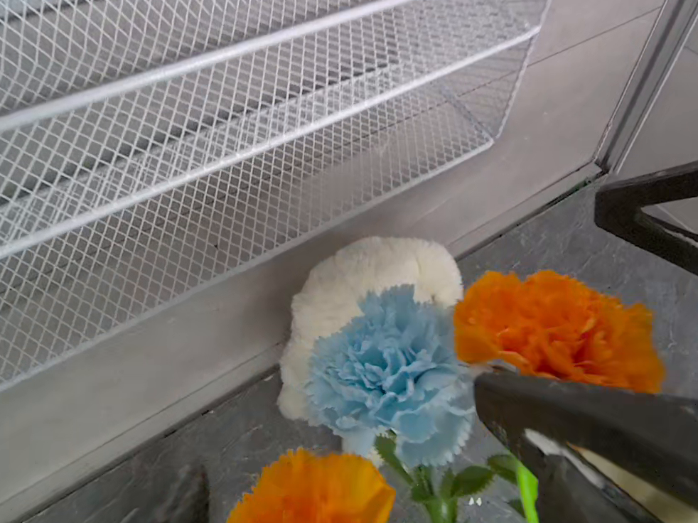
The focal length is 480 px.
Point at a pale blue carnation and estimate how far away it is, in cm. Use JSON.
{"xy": [389, 374], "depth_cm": 16.2}
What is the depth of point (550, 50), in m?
0.54
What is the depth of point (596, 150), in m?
0.76
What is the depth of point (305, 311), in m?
0.35
